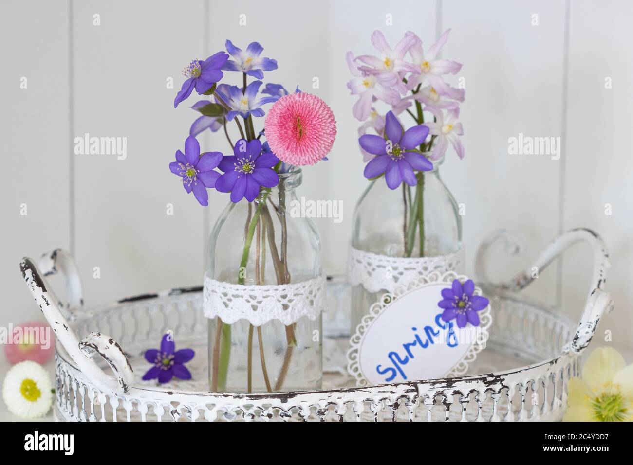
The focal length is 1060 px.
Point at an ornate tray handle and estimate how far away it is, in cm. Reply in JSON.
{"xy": [70, 336], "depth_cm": 53.1}
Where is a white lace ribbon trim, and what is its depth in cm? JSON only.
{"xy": [263, 301], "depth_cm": 56.0}
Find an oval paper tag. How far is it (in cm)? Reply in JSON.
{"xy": [421, 332], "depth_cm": 60.1}
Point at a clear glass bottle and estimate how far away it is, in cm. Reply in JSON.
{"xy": [266, 265], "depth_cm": 56.8}
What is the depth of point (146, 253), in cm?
75.3
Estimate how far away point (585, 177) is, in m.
0.714
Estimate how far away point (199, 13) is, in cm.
74.8
